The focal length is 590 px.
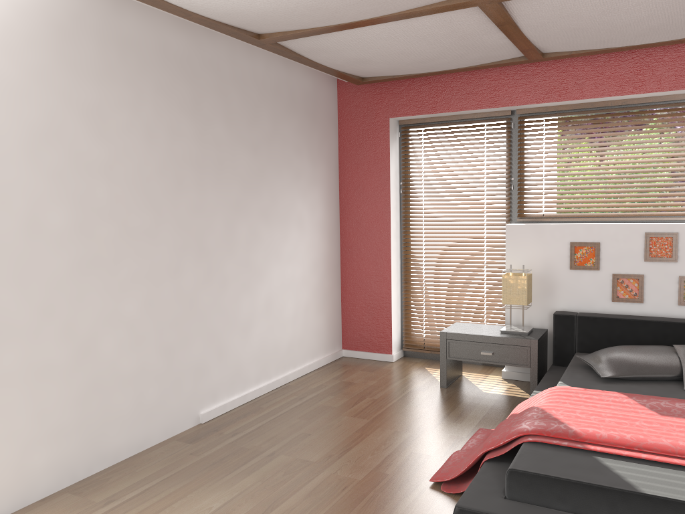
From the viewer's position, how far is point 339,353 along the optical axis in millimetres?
5344

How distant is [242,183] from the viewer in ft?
13.4

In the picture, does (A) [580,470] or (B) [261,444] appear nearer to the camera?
(A) [580,470]

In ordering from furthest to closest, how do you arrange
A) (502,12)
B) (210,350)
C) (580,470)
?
(210,350)
(502,12)
(580,470)

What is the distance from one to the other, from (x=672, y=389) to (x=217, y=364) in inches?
107

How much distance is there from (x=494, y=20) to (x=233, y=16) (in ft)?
4.65

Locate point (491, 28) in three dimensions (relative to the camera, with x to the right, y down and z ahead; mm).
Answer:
(861, -1322, 3432)

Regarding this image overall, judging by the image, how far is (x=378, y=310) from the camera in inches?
205

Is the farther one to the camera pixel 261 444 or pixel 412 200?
pixel 412 200

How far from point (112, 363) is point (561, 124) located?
358 centimetres

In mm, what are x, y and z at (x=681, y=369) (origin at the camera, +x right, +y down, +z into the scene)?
(1962, 652, 3429)

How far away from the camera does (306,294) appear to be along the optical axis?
486cm

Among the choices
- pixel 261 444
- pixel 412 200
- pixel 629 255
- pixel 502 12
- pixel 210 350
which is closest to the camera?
pixel 502 12

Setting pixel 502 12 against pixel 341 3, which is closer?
pixel 341 3

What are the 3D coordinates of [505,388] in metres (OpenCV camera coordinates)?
(1.20, 0.97, 4.38)

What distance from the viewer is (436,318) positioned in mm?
5155

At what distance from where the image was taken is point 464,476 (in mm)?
2923

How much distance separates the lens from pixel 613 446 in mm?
2467

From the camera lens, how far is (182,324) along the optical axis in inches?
142

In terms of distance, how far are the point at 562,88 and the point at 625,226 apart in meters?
1.11

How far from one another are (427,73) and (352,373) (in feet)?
8.01

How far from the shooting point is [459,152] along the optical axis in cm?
495

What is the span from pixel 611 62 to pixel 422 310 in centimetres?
243
